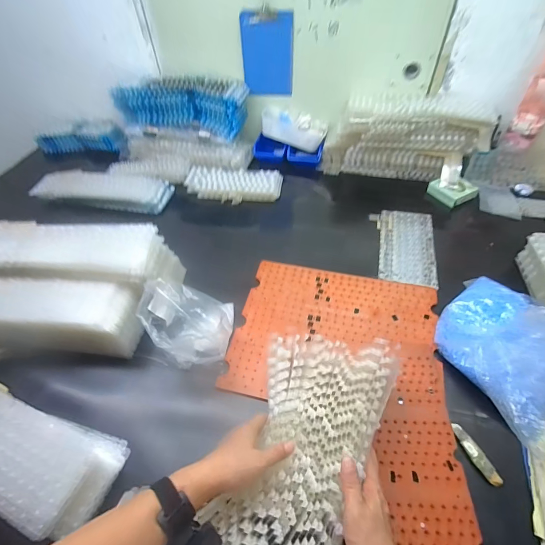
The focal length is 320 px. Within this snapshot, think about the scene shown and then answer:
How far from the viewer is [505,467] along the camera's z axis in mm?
553

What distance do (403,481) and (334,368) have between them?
21.3 cm

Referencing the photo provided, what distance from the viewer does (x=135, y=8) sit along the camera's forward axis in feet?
3.263

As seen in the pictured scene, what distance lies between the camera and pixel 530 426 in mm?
514

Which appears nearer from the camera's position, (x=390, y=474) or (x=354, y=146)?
(x=390, y=474)

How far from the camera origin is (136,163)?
1.185m

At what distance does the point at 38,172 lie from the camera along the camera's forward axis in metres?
1.546

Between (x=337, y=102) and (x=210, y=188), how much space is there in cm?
49.9

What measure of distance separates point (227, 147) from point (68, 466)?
98.4 centimetres

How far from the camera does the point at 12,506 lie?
0.471m

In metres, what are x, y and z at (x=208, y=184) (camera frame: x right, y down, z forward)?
(-0.211, -0.291, 1.076)

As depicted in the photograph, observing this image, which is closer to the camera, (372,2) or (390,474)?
(390,474)

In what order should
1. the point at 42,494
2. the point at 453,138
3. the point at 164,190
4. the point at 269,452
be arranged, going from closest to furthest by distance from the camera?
the point at 269,452, the point at 42,494, the point at 453,138, the point at 164,190

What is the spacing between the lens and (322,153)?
1123 mm

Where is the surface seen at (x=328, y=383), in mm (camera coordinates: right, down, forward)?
(89, 177, 516)

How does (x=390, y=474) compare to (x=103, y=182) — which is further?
(x=103, y=182)

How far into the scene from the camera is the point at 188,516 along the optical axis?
363 mm

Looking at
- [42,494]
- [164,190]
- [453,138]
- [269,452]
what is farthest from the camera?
[164,190]

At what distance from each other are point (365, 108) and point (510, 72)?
15.94 inches

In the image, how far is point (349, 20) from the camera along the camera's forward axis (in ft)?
2.944

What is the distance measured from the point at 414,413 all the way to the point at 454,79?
93.6 cm

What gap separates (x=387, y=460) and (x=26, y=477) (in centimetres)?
56.8

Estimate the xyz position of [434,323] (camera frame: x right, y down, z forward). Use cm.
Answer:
(36.1, 11.5, 72.5)
